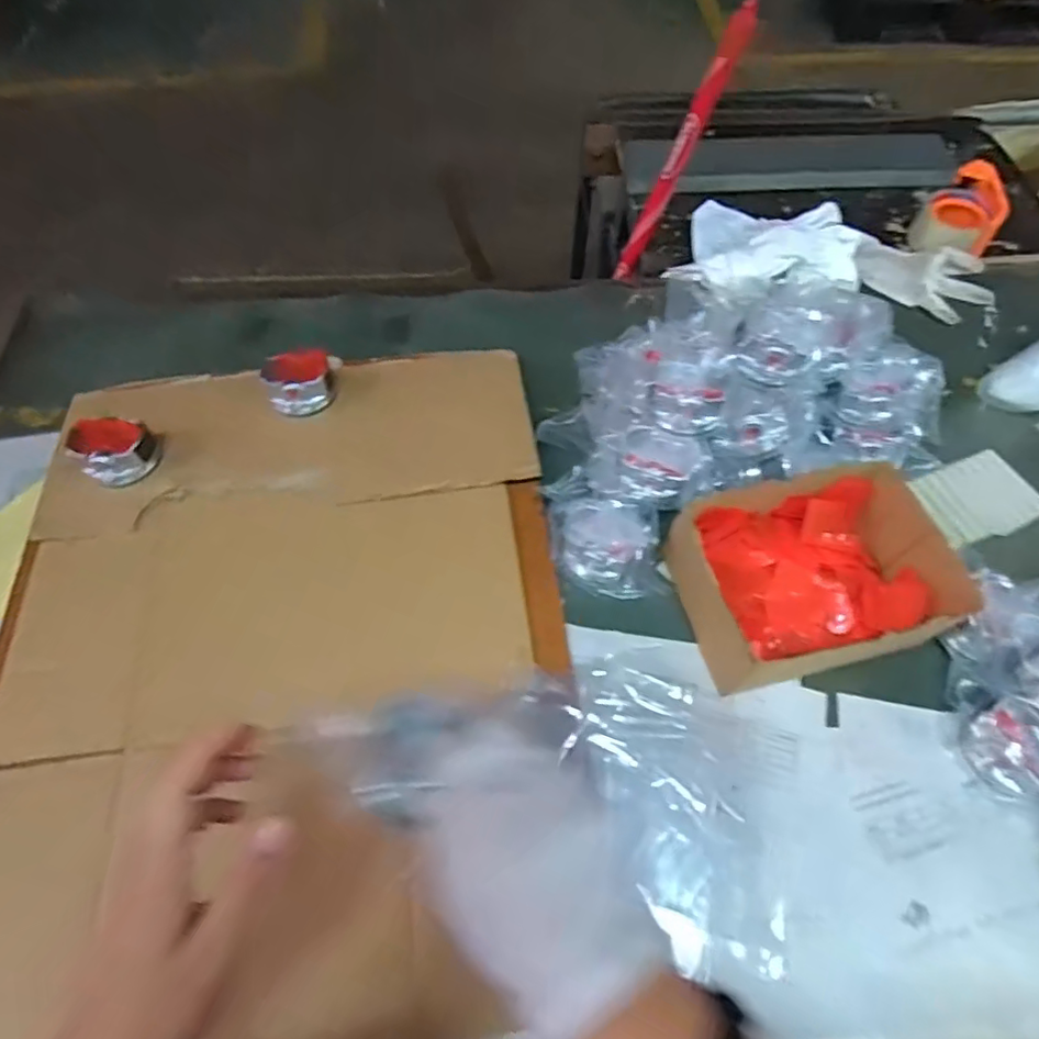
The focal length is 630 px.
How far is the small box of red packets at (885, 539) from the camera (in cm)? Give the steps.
Endpoints: (683, 609), (946, 539)
Actual span ≈ 24.0 cm
Span in the image = √((946 − 683)² + (609 − 539)²) = 272 px
Depth = focal length × actual span ÷ span in the image = 630 × 24.0 ÷ 272 = 55.6 cm
